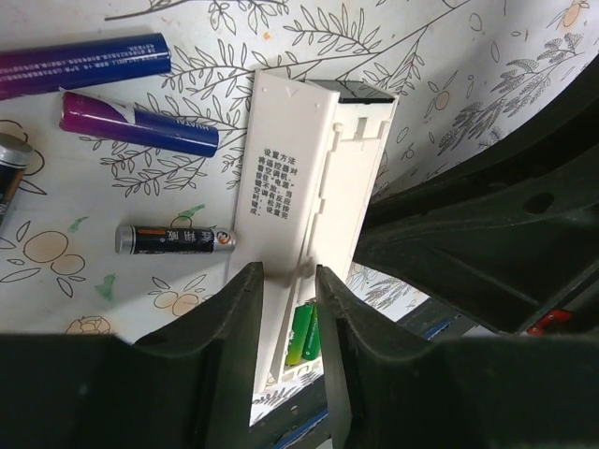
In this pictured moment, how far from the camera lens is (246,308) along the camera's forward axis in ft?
0.321

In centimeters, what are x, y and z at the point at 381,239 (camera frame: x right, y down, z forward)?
(3.8, 0.5, 15.7)

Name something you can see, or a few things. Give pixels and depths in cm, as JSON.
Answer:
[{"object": "white battery cover", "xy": [360, 179], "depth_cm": 13.9}]

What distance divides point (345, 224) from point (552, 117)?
0.087m

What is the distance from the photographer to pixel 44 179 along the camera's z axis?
105mm

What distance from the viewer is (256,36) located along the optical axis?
0.114 m

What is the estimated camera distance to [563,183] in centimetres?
11.8

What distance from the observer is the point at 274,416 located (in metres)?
0.270

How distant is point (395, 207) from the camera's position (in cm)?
16.9

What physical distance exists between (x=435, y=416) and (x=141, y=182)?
0.366ft

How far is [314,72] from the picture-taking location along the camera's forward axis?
0.130m

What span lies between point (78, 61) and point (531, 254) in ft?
0.524

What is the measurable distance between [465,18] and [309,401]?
0.268m

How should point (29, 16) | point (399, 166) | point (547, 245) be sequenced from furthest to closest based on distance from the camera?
point (399, 166), point (547, 245), point (29, 16)

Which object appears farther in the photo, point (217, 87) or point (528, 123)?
point (528, 123)

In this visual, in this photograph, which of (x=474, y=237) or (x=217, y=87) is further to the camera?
(x=474, y=237)

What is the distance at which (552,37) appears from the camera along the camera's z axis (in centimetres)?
18.9

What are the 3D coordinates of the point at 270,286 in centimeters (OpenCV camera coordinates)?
(-0.9, 2.4, 15.3)
